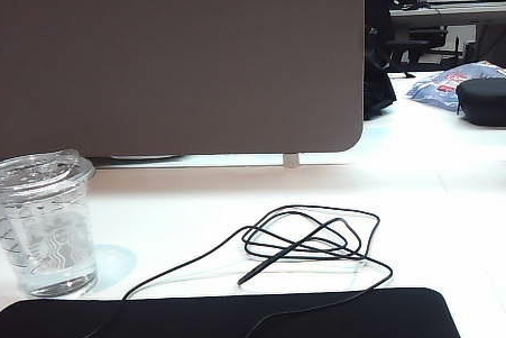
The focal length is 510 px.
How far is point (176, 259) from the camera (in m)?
0.507
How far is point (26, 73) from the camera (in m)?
0.684
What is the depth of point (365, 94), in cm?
97.6
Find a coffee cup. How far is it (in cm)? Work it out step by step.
Location: (40, 225)
Edge pixels: (25, 156), (45, 297)
Apparent size = sqrt((45 - 25)**2 + (297 - 156)**2) = 142 px
Physical size ~ 12.1 cm
Depth = focal length * physical size / apparent size = 510 * 12.1 / 142 = 43.5 cm
